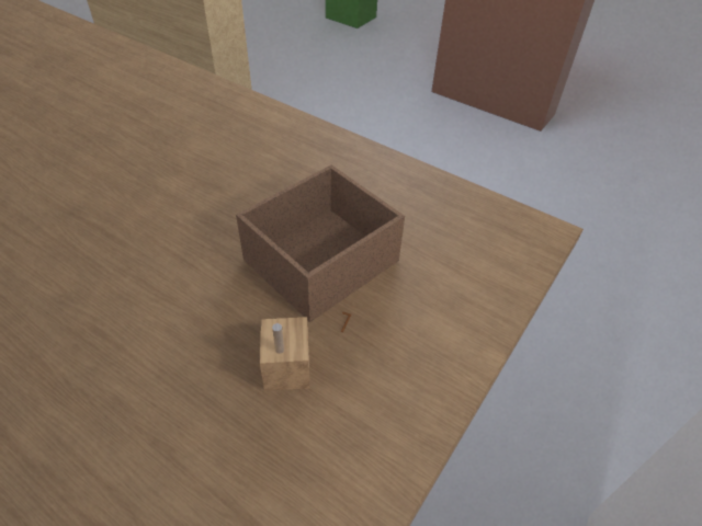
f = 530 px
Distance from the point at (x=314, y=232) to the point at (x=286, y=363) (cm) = 27 centimeters
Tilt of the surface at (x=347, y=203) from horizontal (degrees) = 90 deg
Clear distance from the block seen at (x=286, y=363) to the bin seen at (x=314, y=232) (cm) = 4 centimeters
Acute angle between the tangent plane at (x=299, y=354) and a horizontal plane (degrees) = 1 deg
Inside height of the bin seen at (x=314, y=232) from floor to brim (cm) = 8 centimeters
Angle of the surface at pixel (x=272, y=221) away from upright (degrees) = 0 deg
